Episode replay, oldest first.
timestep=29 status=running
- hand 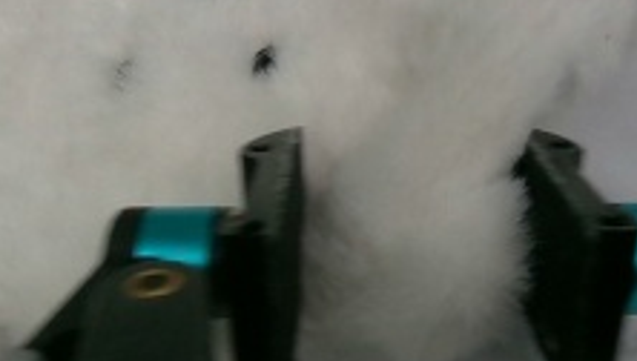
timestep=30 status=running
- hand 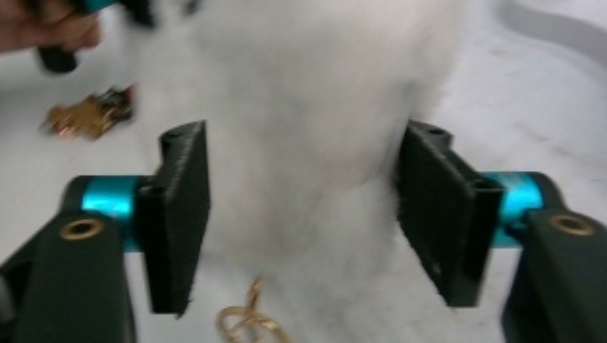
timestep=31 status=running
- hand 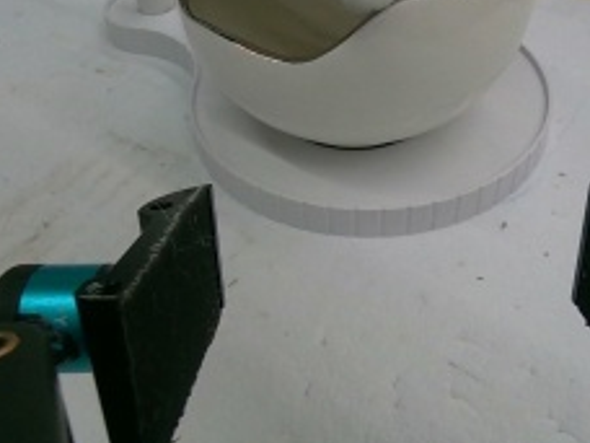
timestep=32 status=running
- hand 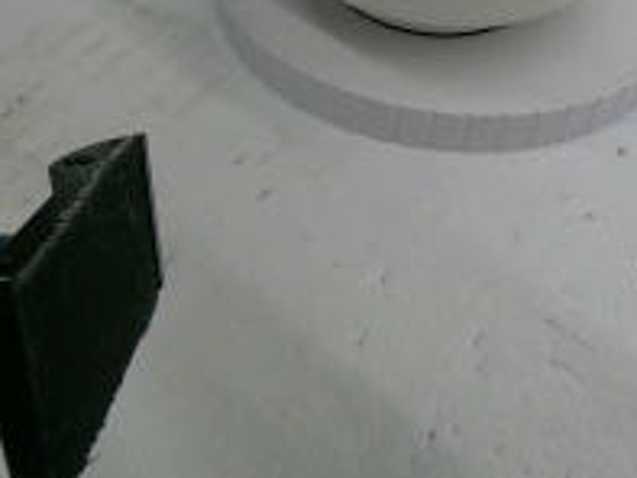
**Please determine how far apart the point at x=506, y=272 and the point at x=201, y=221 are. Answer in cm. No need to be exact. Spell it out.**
eight centimetres

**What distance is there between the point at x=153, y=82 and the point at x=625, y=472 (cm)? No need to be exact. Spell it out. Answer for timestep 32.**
seventeen centimetres

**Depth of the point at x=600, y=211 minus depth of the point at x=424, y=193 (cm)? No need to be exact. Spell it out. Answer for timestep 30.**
seven centimetres

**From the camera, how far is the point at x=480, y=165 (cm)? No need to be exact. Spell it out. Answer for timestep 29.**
ten centimetres

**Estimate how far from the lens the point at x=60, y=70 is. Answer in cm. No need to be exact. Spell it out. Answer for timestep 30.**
twenty-seven centimetres

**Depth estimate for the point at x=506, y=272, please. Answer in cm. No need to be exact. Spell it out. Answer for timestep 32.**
eighteen centimetres

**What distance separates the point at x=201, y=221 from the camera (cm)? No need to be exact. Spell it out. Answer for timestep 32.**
nineteen centimetres

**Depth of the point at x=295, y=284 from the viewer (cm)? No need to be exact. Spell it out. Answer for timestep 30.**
sixteen centimetres

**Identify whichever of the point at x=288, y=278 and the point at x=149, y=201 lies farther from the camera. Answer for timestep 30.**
the point at x=288, y=278

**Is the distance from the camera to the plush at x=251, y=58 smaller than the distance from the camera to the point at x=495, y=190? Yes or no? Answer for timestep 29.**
no

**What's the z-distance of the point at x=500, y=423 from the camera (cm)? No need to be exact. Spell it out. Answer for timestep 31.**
sixteen centimetres

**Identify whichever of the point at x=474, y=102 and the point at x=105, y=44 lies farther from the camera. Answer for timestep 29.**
the point at x=105, y=44

